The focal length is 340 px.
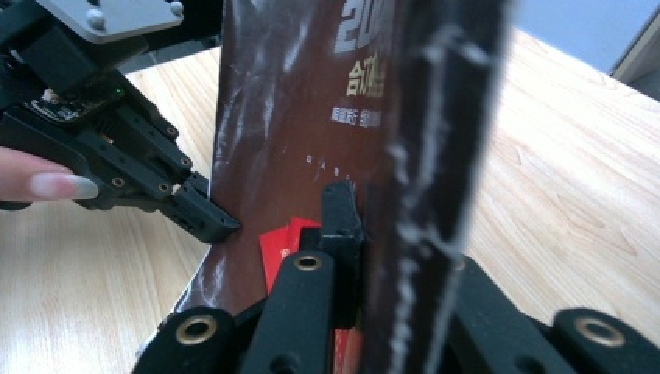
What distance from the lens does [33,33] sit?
0.423 feet

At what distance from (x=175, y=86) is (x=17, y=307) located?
0.23m

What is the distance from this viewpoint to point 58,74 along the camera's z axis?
136 millimetres

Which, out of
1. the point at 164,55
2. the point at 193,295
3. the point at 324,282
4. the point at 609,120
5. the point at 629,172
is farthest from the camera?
the point at 164,55

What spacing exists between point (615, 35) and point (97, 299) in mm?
1599

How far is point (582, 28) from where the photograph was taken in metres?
1.23

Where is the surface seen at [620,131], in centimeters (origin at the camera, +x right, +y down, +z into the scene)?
(27.0, -5.1, 31.2)

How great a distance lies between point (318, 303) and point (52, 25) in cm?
15.0

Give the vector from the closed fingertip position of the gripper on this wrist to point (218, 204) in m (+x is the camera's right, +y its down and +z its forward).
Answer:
(-0.074, 0.004, 0.088)

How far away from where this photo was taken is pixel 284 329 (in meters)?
0.05

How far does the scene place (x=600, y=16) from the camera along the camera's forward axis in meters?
1.17

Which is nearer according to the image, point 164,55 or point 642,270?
point 642,270

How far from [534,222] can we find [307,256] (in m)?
0.24

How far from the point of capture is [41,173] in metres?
0.14

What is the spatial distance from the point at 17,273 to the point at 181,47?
1.45m

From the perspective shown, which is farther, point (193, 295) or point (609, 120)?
point (609, 120)

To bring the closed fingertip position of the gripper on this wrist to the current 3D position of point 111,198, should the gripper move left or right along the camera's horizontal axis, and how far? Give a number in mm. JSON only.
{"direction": "left", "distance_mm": 113}

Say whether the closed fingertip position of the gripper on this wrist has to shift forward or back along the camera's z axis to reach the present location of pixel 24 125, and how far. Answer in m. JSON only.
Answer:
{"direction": "forward", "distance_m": 0.025}

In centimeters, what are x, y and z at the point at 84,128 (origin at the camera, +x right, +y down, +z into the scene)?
(-11.7, -2.8, 16.1)

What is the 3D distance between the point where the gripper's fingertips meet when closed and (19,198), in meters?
0.14

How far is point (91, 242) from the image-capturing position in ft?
0.79

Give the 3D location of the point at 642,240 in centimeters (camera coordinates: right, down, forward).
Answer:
(22.6, 3.9, 24.3)

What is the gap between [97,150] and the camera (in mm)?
156

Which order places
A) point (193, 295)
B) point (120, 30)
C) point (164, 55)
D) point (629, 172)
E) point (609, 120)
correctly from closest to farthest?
1. point (120, 30)
2. point (193, 295)
3. point (629, 172)
4. point (609, 120)
5. point (164, 55)

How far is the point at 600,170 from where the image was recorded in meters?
0.28

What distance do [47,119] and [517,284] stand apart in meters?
0.28
